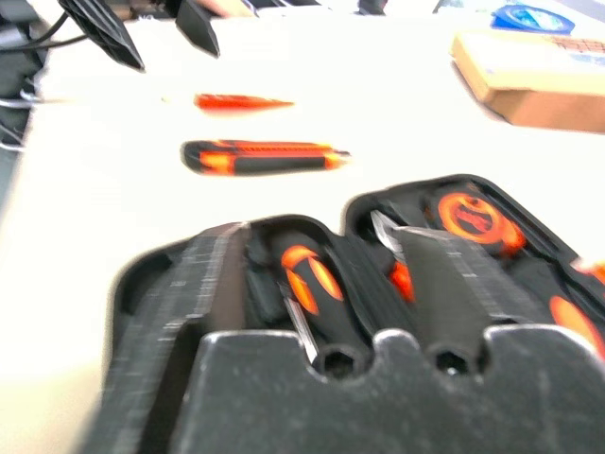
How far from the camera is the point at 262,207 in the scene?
0.289 metres

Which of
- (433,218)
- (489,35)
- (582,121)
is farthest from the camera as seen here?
(489,35)

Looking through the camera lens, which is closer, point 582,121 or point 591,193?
point 591,193

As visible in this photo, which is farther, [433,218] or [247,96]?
[247,96]

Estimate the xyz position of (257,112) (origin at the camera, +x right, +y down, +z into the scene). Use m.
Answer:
(-0.041, -0.115, 0.378)

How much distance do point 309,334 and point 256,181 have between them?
145mm

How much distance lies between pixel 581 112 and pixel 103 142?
1.526ft

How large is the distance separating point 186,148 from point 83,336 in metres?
0.166

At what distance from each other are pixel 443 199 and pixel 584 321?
116 millimetres

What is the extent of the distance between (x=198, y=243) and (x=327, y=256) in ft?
0.538

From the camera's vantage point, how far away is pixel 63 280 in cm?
23.4

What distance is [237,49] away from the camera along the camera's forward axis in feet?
1.570

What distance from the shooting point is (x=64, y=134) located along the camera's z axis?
33.4 centimetres

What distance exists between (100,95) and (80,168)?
11.9 centimetres

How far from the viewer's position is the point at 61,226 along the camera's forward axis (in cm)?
26.3

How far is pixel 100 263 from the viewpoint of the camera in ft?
0.803

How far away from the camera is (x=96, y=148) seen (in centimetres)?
32.3

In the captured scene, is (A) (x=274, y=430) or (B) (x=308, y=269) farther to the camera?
(B) (x=308, y=269)

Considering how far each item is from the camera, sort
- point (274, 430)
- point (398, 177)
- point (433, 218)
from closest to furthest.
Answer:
1. point (274, 430)
2. point (433, 218)
3. point (398, 177)

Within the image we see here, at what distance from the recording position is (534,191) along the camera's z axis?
12.21 inches

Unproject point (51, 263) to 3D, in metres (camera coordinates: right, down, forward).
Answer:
(-0.162, 0.025, 0.242)

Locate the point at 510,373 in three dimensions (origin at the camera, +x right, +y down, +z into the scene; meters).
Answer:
(0.032, 0.022, 0.055)

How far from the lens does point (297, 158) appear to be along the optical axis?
0.318 meters
